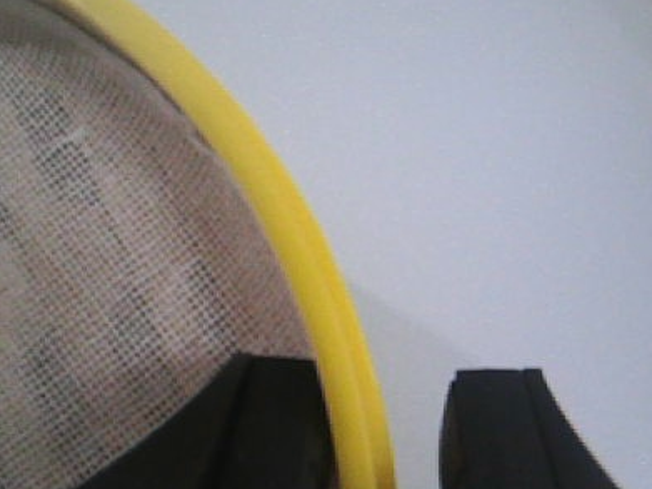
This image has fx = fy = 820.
Of the white liner at (17,279) and point (252,67), which one is farther from the camera?
A: the white liner at (17,279)
B: point (252,67)
B
Of point (359,424) and point (344,244), which one is farther from the camera?
A: point (344,244)
B: point (359,424)
A
Of point (464,428) and point (531,227), which one is farther from the camera?
A: point (531,227)
B: point (464,428)
A
What depth does the camera see point (614,389) at?
A: 12.8 cm
B: 23.5 cm
B
Is point (597,226) out past 20 cm from the camera?
A: No
B: Yes
B
So how far is the white liner at (17,279) from point (597,226)?
A: 31.0 cm
B: 57.3 cm
C: 16.7 cm
C
Can you estimate how far point (344,244) is from point (614,389)?
A: 5.1 cm
B: 9.1 cm
B
